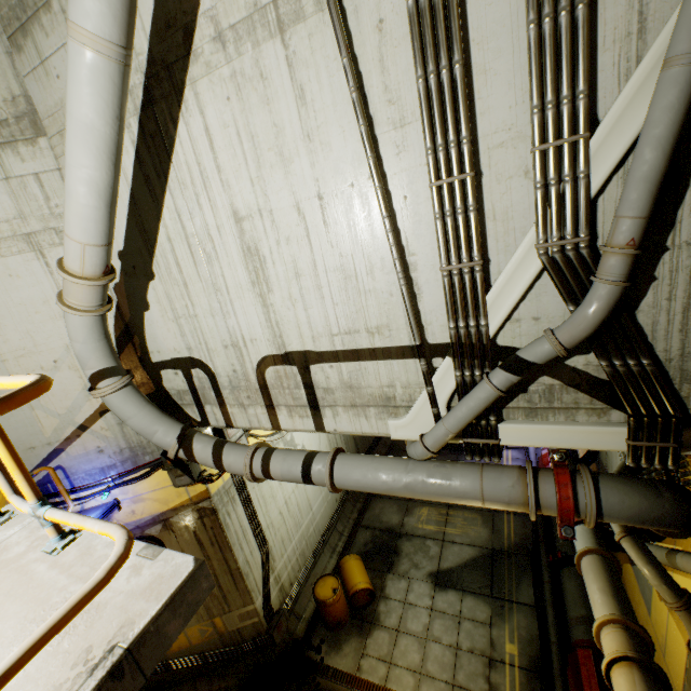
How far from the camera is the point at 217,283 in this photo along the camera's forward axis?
5152 mm

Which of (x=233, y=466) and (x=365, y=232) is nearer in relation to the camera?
(x=365, y=232)

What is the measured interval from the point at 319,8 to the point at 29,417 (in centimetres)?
785

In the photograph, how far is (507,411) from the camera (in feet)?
13.6

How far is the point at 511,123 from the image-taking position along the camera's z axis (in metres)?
3.15

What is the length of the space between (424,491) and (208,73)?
566cm

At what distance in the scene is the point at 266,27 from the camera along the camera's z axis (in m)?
3.64

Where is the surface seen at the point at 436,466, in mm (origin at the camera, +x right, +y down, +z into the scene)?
(1154, 1537, 4371)

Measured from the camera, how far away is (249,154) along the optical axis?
13.9ft

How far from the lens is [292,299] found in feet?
15.6

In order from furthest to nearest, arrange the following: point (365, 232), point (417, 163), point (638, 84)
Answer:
point (365, 232), point (417, 163), point (638, 84)

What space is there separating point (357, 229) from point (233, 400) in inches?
143

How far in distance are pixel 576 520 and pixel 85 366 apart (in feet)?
29.5

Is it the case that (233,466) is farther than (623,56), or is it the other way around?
(233,466)

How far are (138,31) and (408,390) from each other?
18.2 feet

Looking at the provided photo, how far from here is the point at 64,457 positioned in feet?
22.0

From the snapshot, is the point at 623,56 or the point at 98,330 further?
the point at 98,330

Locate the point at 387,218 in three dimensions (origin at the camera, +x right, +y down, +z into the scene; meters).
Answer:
(0.45, -1.37, 3.74)

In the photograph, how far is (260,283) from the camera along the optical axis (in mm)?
4855

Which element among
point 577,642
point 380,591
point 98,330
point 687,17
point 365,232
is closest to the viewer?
point 687,17

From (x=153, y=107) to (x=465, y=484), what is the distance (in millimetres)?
6173

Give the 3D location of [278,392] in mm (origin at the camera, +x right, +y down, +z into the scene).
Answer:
(-1072, 746, 5488)

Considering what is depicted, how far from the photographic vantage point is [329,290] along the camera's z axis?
4480mm
